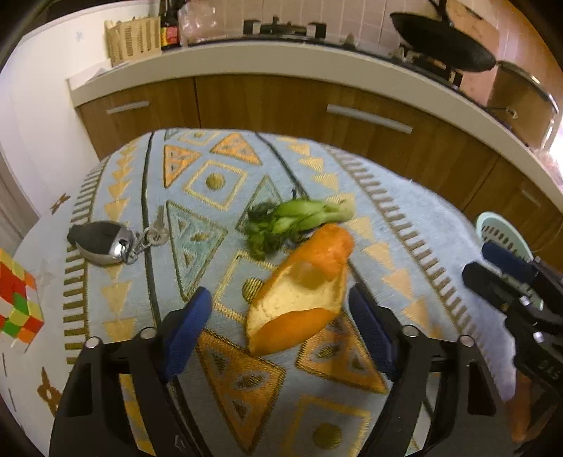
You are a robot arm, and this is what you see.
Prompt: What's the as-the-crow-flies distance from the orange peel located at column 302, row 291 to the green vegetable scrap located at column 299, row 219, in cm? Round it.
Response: 5 cm

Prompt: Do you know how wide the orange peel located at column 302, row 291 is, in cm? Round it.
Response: 4 cm

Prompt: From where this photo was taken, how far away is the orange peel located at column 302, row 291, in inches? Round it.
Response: 4 in

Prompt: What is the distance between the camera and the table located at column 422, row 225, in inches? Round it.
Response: 7 in

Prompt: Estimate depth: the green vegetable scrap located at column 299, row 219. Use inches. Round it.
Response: 6 in

